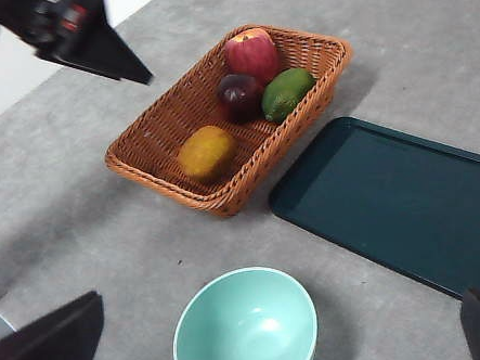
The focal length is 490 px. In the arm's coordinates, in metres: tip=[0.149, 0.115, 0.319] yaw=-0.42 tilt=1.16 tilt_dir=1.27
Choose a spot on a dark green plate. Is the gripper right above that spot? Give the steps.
Dark green plate: at (414, 201)
Spot straight below the gripper: below the picture
Error right in the picture ≈ 0.065 m
Error up in the picture ≈ 0.274 m
Picture right, in the arm's axes = (cos(yaw), sin(yaw)) = (cos(-0.42), sin(-0.42)) = (0.913, -0.408)
Picture up, in the arm's axes = (-sin(yaw), cos(yaw)) = (0.408, 0.913)
Move = error right × picture right + error up × picture up = 0.065 × (0.913, -0.408) + 0.274 × (0.408, 0.913) = (0.171, 0.224) m
Target = tip + move = (0.149, 0.115) + (0.171, 0.224) = (0.320, 0.339) m
Distance to move = √(0.171² + 0.224²) = 0.282 m
Lined up (within 0.02 m)? 0.282 ≥ 0.02, so no
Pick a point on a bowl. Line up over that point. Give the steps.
Bowl: at (245, 339)
Spot straight below the gripper: below the picture
Error right in the picture ≈ -0.108 m
Error up in the picture ≈ 0.143 m
Picture right, in the arm's axes = (cos(yaw), sin(yaw)) = (cos(-0.42), sin(-0.42)) = (0.913, -0.408)
Picture up, in the arm's axes = (-sin(yaw), cos(yaw)) = (0.408, 0.913)
Move = error right × picture right + error up × picture up = -0.108 × (0.913, -0.408) + 0.143 × (0.408, 0.913) = (-0.040, 0.175) m
Target = tip + move = (0.149, 0.115) + (-0.040, 0.175) = (0.109, 0.290) m
Distance to move = √((-0.040)² + 0.175²) = 0.180 m
Lined up to begin with (within 0.02 m)? 0.180 ≥ 0.02, so no
